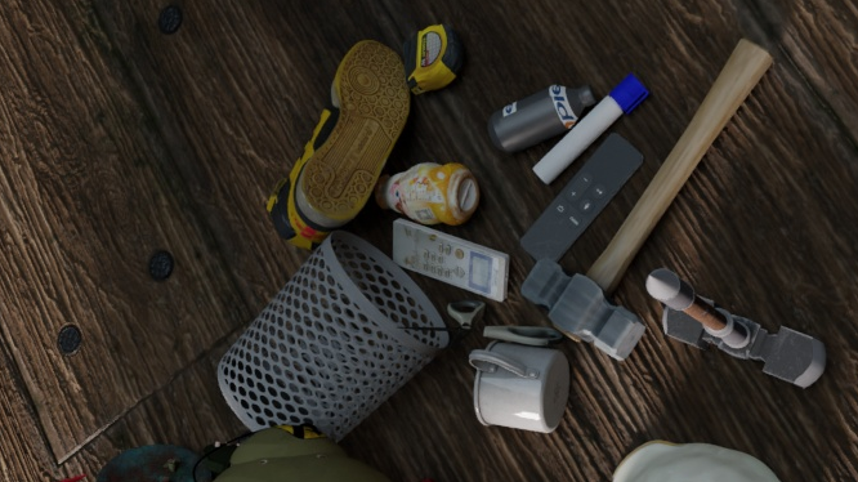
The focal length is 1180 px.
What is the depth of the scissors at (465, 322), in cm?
112.8
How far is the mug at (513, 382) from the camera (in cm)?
111.9
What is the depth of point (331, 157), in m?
1.201
